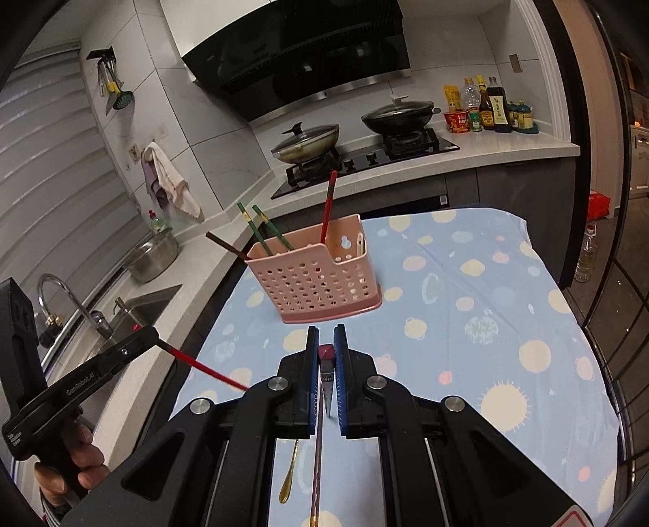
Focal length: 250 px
**Question:** What's the length of the vector from point (175,409) to the dark red chopstick near (326,361) in inches?
**Answer:** 17.6

**Question:** What's the length of the vector from point (144,418) to point (468,227) in inches?
**Answer:** 30.3

**Question:** What's the length of the vector from point (428,280) to point (241,369) in inches?
**Answer:** 14.0

**Question:** What's the length of the vector from point (368,76) to point (359,457) in inches?
**Answer:** 52.9

**Question:** how far away is point (175,409) from the camera in this shot
Report lengths in inches.
**Answer:** 14.4

**Question:** For this image, determine the depth of the dark red chopstick near (326,361). Report lengths in inches.
**Answer:** 4.3

**Question:** Estimate depth: point (428,280). Report lengths in inches.
**Answer:** 16.0

